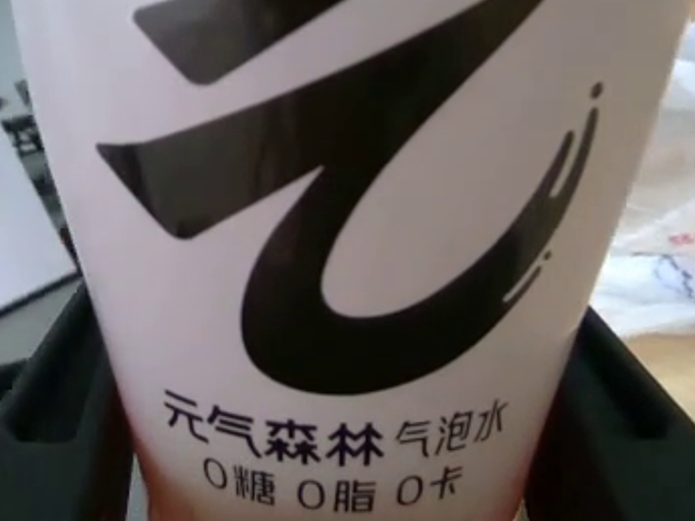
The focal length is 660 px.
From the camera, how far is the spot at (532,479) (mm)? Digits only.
98
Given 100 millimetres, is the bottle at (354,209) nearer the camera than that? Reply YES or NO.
YES.
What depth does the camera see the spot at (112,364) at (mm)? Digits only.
80
